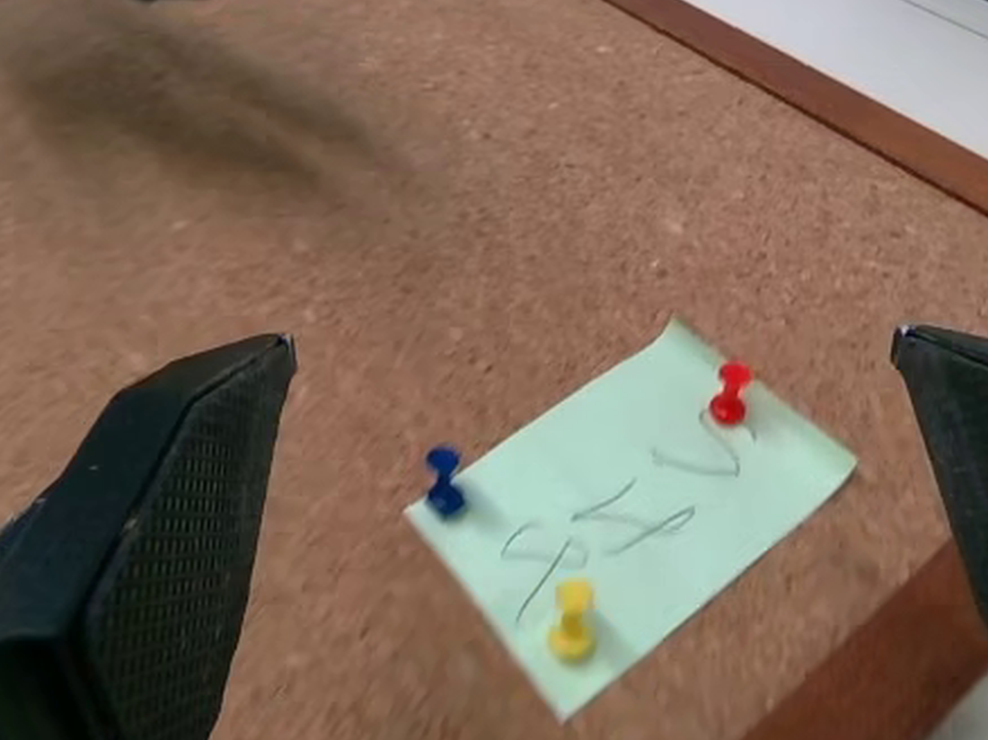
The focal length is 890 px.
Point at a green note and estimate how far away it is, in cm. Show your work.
Location: (632, 517)
Opposite edges: (564, 400), (714, 598)
Span in the image = √((714 − 564)² + (598 − 400)²) = 248 px
Actual span ≈ 5.0 cm
Depth = focal length × actual span ÷ span in the image = 890 × 5.0 ÷ 248 = 17.9 cm
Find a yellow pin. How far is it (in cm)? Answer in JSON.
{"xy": [576, 621], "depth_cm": 15.0}
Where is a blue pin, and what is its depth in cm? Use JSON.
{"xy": [445, 479], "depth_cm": 16.7}
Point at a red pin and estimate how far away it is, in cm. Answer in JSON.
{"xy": [734, 393], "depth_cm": 17.8}
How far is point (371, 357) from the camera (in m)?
0.202
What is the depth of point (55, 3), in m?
0.327
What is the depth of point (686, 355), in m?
0.196
